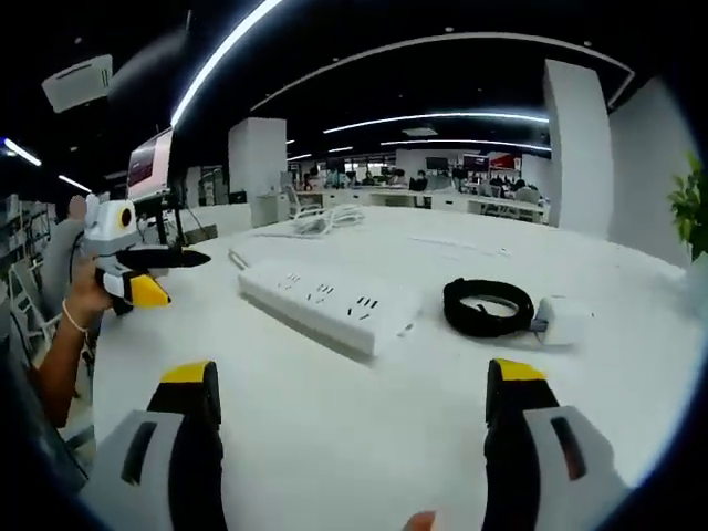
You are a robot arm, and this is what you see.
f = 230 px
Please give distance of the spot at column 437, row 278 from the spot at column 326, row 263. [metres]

0.173

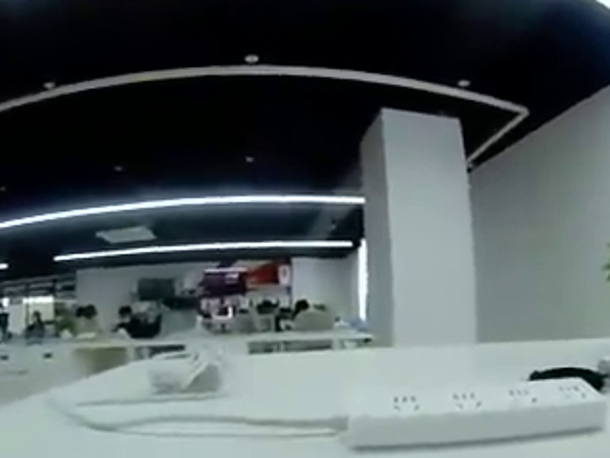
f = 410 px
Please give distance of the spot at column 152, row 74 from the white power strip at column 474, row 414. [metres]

3.046

